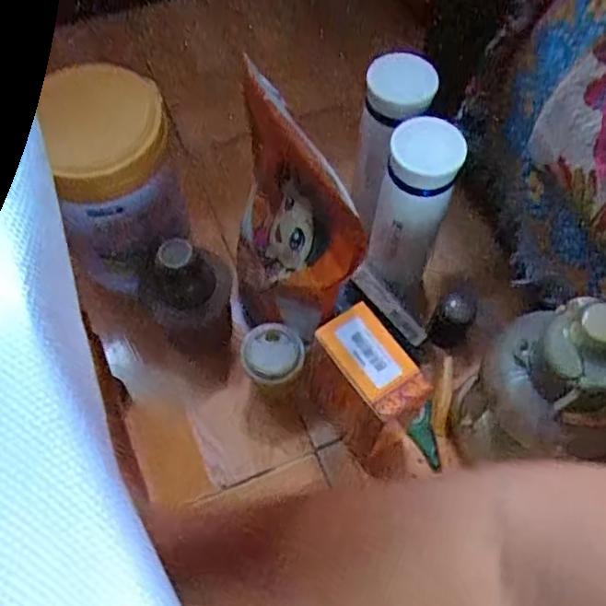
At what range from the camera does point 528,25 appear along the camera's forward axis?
0.476 m

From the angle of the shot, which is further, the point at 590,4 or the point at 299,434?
the point at 299,434

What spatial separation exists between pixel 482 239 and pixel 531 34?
0.769 feet

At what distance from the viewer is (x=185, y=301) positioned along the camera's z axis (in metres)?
0.639

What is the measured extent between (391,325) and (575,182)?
0.762ft

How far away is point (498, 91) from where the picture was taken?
0.550m

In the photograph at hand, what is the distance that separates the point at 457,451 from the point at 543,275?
0.610 ft

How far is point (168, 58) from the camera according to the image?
0.736 metres

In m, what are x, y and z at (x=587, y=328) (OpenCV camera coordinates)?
(0.199, 0.018, 0.451)

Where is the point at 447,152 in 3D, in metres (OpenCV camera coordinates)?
(0.119, -0.124, 0.532)

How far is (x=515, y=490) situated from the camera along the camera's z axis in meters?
0.260

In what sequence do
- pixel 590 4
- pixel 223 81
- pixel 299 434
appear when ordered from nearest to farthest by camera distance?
pixel 590 4 → pixel 299 434 → pixel 223 81

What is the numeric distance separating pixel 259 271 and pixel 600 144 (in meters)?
0.315

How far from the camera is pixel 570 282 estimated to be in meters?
0.547

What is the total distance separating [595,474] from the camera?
0.257 metres

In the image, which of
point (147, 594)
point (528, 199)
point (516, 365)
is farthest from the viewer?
point (528, 199)

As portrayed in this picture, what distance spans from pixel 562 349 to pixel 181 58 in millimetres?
519

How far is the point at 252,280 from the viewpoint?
641 millimetres

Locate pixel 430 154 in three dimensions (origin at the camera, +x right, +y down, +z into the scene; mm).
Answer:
(105, -123, 530)

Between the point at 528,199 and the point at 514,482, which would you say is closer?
the point at 514,482

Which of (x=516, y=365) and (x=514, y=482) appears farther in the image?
(x=516, y=365)

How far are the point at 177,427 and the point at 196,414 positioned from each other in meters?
0.022

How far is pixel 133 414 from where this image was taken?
2.093 ft
